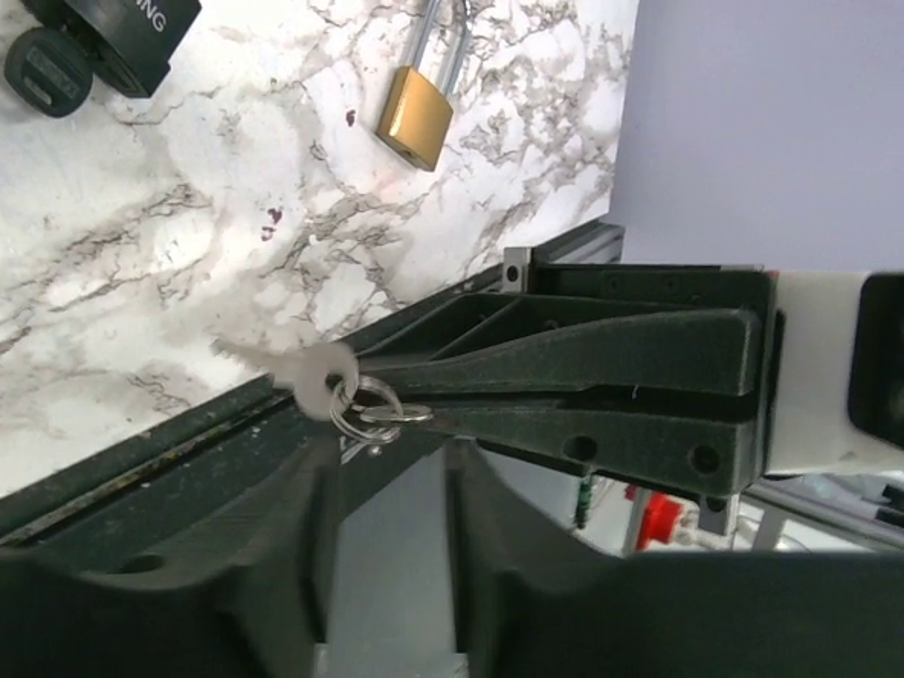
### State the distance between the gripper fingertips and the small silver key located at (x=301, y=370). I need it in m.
approx 0.040 m

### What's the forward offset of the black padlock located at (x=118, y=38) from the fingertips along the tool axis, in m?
0.153 m or so.

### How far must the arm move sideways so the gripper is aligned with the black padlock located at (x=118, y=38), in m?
That's 0.104 m left.

